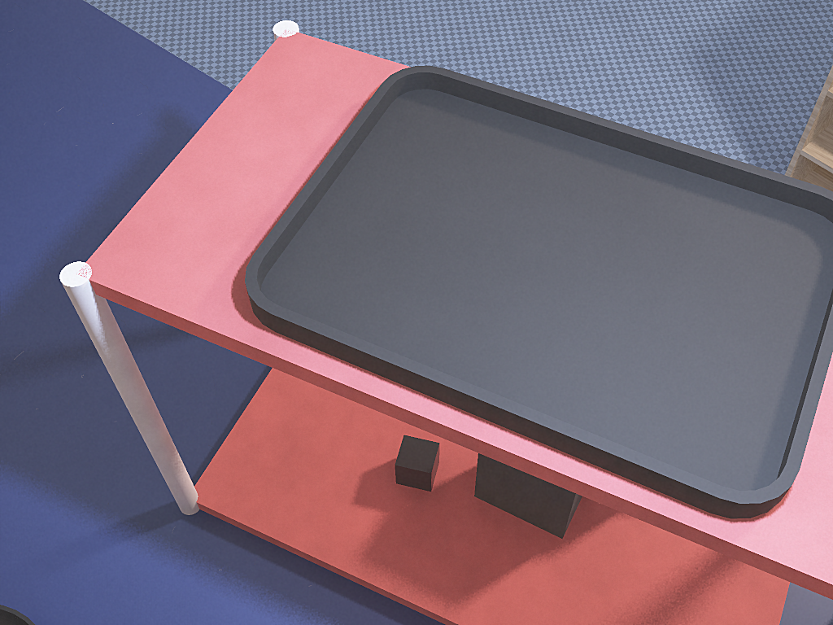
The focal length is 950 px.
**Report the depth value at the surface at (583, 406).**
465 mm.

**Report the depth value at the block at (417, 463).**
737 mm.

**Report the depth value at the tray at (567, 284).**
509 mm.

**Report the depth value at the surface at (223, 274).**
519 mm.

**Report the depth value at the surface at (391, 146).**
571 mm.

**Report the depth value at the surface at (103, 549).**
749 mm.

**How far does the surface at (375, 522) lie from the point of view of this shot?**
745 mm.

